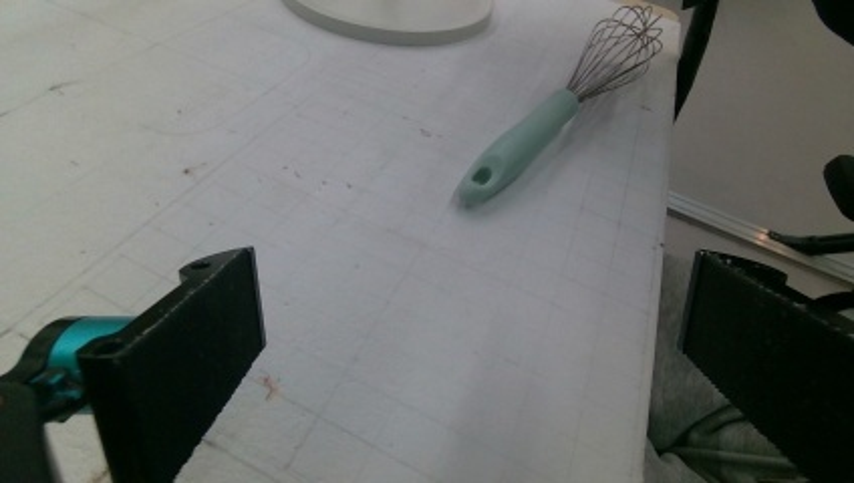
Q: Which side of centre, left or right, is the only one the whisk is absent from?
A: Left.
Q: Imagine walking toward the camera from a point far beyond both objects along its line of sight. Which would you reach second, the whisk or the pale green handle?
A: The pale green handle.
Q: Turn this picture through a half turn: is the whisk then on the left or right of it?
A: Left.
Q: Considering only the pale green handle and the whisk, is the pale green handle in the background or the foreground?
A: The foreground.
